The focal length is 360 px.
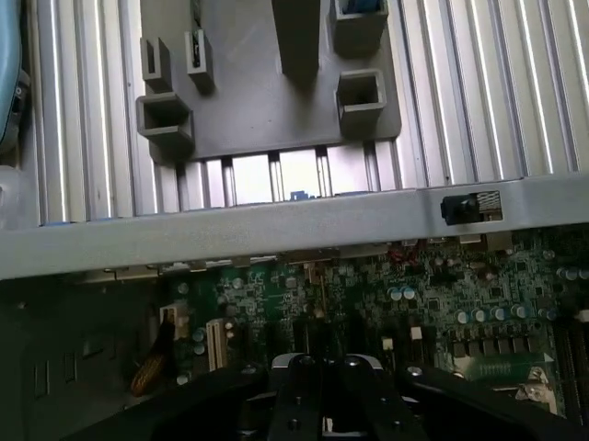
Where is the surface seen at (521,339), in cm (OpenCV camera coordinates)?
(16.1, 8.2, 25.4)

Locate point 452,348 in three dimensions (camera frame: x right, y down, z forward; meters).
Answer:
(0.113, 0.089, 0.258)

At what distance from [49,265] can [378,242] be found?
112mm

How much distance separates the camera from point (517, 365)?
254 mm

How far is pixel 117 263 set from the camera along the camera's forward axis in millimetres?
122

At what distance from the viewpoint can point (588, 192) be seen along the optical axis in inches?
4.60

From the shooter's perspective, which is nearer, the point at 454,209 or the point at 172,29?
the point at 454,209

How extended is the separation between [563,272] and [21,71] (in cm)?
44.3

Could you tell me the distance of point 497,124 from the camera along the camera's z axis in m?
0.295

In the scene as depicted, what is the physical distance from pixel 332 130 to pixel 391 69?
2.81 inches

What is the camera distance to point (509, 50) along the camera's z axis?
300mm

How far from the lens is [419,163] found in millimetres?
295

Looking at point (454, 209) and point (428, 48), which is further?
point (428, 48)

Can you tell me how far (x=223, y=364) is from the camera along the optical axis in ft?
0.848

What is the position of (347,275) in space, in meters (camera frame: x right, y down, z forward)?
(0.039, 0.037, 0.267)

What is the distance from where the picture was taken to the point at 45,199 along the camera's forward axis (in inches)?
11.88

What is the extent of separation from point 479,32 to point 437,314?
0.238 meters

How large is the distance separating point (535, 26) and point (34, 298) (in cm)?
39.8

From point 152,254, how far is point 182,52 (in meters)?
0.241

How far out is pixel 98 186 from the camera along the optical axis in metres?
0.302

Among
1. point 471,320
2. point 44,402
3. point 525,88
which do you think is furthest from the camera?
point 525,88

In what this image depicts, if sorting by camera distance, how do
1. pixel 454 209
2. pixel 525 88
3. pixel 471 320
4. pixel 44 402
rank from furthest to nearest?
1. pixel 525 88
2. pixel 471 320
3. pixel 44 402
4. pixel 454 209

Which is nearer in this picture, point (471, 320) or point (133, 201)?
point (471, 320)
